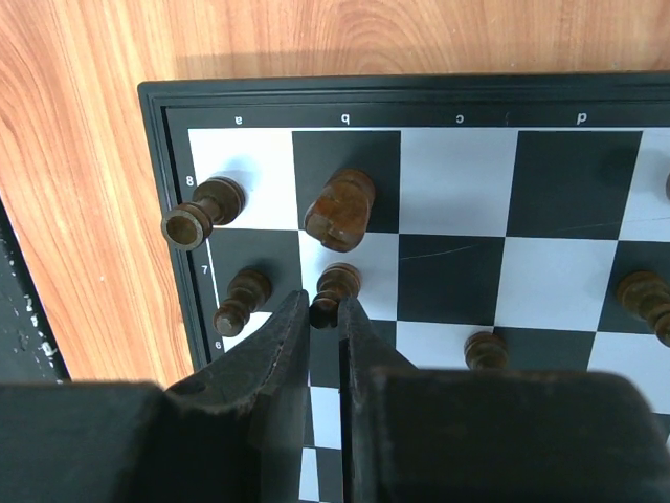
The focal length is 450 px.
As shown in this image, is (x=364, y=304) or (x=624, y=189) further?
(x=364, y=304)

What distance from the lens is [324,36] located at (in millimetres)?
152

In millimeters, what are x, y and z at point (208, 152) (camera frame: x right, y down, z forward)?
(-43, -34, 155)

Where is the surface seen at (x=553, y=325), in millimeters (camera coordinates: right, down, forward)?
(79, 27, 160)

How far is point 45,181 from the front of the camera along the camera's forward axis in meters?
0.194

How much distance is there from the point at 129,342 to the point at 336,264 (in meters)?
0.127

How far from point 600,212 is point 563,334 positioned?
47mm

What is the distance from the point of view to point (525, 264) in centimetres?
15.3

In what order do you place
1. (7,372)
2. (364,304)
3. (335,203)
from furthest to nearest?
(7,372)
(364,304)
(335,203)

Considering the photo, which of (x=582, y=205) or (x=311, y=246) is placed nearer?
(x=582, y=205)

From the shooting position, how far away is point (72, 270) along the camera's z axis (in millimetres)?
212

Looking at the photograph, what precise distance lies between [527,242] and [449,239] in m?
0.026

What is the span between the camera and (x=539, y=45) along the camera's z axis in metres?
0.143

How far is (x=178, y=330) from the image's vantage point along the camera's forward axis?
0.217m

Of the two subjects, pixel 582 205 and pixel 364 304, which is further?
pixel 364 304

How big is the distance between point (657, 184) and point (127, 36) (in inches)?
7.34

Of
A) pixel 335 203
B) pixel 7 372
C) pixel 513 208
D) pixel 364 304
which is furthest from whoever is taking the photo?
pixel 7 372

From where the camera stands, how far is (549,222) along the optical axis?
0.477 feet

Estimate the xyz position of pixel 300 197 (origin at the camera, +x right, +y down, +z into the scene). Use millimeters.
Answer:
(-12, -19, 156)

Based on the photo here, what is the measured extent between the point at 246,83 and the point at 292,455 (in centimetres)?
10.9

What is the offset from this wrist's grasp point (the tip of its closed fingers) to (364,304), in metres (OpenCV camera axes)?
(0.015, 0.003, 0.020)

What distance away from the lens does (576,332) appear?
0.160m

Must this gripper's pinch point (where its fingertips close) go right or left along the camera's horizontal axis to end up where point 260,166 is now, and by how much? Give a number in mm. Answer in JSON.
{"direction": "left", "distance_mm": 22}

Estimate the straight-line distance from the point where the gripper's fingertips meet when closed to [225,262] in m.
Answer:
0.046

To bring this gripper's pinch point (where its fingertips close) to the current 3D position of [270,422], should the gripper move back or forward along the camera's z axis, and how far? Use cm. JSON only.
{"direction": "back", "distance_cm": 8.3}

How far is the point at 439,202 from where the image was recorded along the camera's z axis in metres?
0.149

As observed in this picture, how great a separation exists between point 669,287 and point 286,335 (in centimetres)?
12.5
